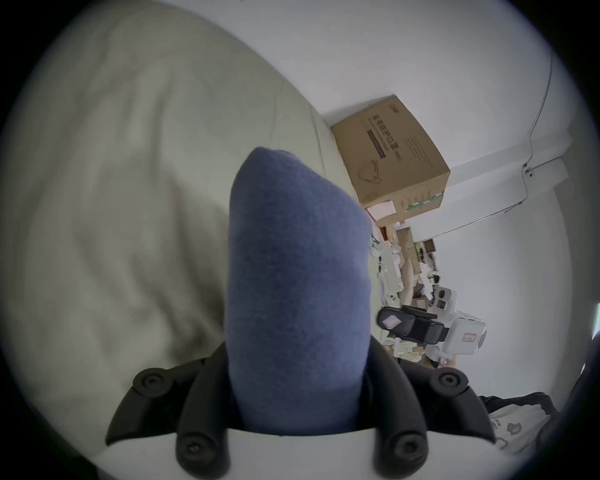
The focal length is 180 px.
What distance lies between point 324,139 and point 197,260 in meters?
0.751

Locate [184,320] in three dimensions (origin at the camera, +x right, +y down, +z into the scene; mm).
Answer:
(-94, 64, 115)

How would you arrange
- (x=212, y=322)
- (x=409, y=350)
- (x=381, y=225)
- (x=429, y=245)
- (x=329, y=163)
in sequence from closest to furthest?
(x=212, y=322) → (x=329, y=163) → (x=409, y=350) → (x=381, y=225) → (x=429, y=245)

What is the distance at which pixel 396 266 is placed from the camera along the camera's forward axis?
0.907m

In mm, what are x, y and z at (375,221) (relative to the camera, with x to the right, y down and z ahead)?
(472, -123, 1053)

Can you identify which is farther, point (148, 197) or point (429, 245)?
point (429, 245)

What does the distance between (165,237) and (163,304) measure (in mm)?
55

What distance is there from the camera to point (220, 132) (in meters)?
0.202

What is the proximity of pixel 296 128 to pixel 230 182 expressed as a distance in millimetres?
368

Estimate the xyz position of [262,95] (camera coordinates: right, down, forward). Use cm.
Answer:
(-9.6, -37.0, 34.6)

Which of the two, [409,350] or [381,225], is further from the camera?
[381,225]

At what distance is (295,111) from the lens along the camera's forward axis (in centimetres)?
51.1

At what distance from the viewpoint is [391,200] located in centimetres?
80.8

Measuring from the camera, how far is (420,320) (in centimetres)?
21.7

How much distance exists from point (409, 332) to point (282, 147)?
41.4cm

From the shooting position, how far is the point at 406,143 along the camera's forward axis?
72.0 cm

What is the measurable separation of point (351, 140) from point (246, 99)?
2.645ft

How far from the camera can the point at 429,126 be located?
953 mm

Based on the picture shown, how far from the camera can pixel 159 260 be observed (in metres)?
0.112

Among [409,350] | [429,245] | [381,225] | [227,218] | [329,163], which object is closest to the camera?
[227,218]

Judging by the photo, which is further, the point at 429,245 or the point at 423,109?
the point at 429,245

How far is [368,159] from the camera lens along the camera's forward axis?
0.836 meters

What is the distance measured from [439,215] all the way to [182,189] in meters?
3.401
